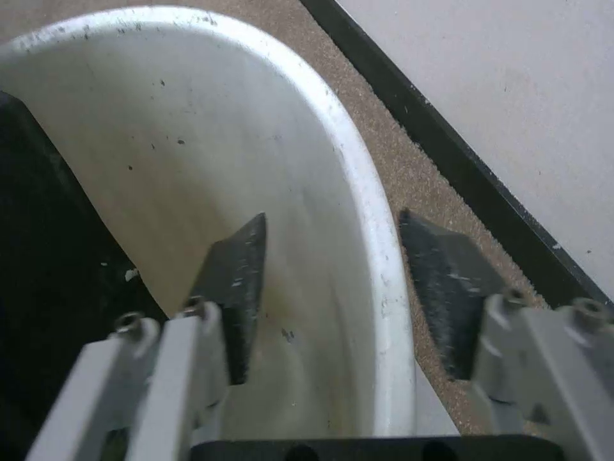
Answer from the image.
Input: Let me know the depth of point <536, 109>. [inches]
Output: About 11.4 in.
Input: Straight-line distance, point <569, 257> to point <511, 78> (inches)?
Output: About 5.9 in.
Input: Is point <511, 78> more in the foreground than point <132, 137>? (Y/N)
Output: N.
